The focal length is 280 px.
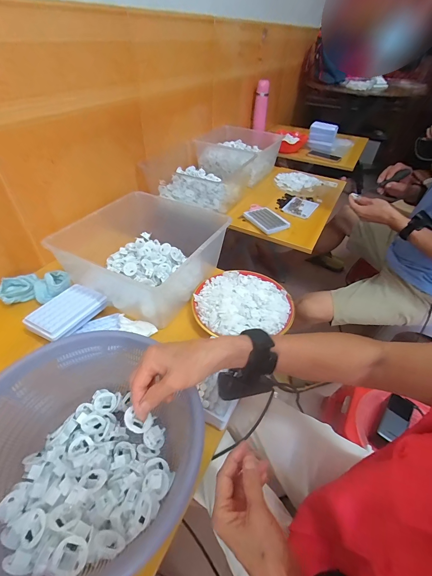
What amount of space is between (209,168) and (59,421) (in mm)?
993

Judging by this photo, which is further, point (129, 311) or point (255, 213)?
point (255, 213)

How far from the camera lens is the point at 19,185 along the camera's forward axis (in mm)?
609

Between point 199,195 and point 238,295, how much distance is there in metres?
0.49

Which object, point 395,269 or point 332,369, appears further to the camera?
point 395,269

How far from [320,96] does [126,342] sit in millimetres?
2105

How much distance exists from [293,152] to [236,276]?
997mm

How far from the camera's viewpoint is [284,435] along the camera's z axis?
45.7 centimetres

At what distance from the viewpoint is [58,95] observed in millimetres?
612

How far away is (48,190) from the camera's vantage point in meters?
0.68

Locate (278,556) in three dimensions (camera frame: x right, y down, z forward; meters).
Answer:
(0.055, 0.237, 0.244)

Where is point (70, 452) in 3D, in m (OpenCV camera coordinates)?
(-0.197, 0.223, 0.376)

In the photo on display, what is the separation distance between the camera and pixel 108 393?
0.44 meters

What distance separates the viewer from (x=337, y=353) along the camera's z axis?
327 mm

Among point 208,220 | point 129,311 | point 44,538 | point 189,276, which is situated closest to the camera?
point 44,538

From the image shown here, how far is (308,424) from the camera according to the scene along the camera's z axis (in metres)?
0.48

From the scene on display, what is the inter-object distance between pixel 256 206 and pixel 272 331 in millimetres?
547

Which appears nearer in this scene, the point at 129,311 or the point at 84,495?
the point at 84,495

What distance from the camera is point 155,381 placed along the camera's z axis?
31.6 centimetres

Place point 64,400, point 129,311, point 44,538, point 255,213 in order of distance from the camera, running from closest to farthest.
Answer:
1. point 44,538
2. point 64,400
3. point 129,311
4. point 255,213

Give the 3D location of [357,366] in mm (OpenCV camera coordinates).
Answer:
(168, 93, 328)

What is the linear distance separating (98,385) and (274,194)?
931 mm

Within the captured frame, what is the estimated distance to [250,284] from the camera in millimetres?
634
